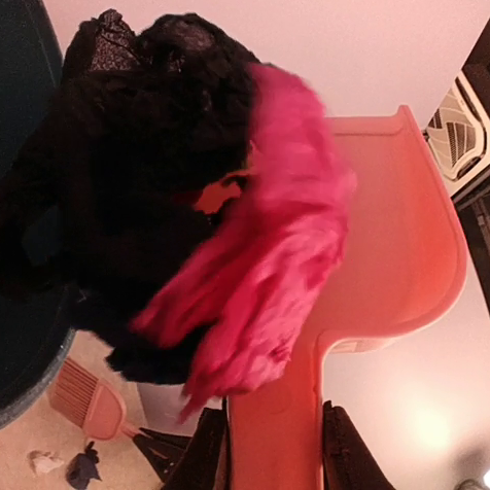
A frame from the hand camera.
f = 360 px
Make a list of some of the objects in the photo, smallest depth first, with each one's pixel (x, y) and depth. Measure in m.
- crumpled white paper: [41, 462]; 0.362 m
- pink brush: [90, 403]; 0.424 m
- dark crumpled cloth: [82, 468]; 0.438 m

